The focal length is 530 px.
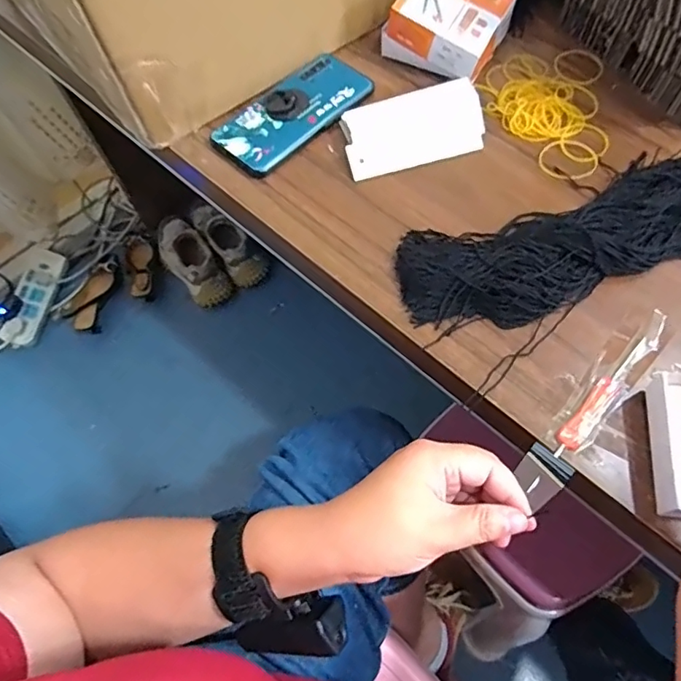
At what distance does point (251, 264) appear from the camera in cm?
131.6

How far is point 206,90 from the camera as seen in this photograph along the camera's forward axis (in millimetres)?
515

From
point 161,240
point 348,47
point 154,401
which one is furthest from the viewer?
point 161,240

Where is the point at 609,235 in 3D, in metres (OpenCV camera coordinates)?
(0.218, -0.085, 0.418)

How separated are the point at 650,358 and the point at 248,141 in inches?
15.74

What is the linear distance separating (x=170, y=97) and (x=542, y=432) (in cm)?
42.5

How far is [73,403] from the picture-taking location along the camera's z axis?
1.251m

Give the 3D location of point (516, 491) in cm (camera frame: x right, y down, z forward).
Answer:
(10.0, 8.6, 28.8)

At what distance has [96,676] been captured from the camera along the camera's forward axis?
231 millimetres

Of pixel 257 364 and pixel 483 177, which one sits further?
pixel 257 364

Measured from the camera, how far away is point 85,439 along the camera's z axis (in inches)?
47.76

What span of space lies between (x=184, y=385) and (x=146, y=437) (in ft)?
0.464

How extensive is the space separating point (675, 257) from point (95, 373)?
3.967 feet

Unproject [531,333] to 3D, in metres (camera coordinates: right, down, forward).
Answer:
(0.152, -0.005, 0.408)

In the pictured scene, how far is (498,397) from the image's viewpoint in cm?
38.8

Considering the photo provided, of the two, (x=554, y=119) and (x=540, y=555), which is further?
(x=540, y=555)

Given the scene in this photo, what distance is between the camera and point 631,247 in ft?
1.370

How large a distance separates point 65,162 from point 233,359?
59.1cm

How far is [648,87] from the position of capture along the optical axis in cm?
51.8

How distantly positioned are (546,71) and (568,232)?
22.2 cm

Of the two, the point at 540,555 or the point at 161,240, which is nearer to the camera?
the point at 540,555

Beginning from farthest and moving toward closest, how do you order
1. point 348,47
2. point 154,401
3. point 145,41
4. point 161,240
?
point 161,240, point 154,401, point 348,47, point 145,41

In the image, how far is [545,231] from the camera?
425mm
